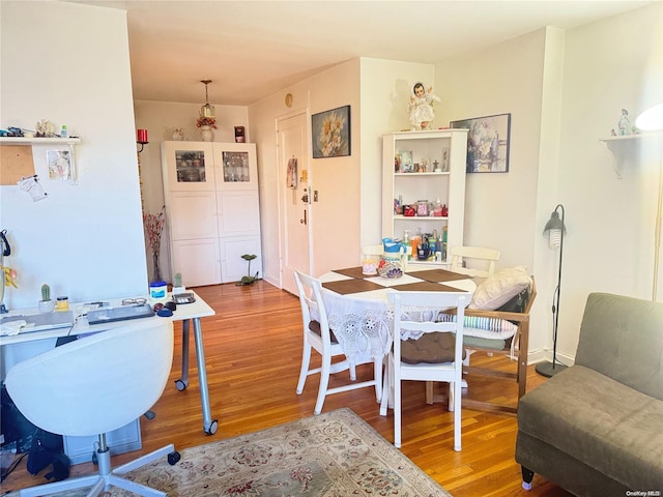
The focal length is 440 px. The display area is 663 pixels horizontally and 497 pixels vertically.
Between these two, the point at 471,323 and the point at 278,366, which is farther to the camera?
the point at 278,366

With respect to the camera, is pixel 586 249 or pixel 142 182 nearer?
pixel 586 249

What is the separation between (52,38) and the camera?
2.46 meters

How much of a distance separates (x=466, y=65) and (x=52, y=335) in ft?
11.8

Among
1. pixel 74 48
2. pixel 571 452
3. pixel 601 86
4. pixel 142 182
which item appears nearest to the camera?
pixel 571 452

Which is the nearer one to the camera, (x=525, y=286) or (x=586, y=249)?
(x=525, y=286)

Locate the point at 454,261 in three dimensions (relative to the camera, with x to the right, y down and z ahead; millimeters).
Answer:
(1023, 108, 3680)

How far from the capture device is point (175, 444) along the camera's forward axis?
2428 mm

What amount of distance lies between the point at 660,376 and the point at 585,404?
42cm

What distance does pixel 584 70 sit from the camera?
3070mm

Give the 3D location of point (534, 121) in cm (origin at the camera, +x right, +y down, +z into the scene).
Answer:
(148, -92, 322)

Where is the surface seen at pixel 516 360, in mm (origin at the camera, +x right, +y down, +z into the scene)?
(1474, 896, 3521)

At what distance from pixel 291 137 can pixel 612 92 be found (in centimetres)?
327

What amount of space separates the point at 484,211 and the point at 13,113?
3.30 meters

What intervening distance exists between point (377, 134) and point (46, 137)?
253 centimetres

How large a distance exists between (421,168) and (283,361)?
200cm

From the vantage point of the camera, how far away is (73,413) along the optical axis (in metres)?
1.69

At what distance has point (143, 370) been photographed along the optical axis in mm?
1785

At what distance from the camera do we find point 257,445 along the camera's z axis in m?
2.39

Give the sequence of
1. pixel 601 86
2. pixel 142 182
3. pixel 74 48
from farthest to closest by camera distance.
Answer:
pixel 142 182, pixel 601 86, pixel 74 48

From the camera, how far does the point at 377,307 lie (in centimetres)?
245

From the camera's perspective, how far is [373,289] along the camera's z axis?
2.65 m

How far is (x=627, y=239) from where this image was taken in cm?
292
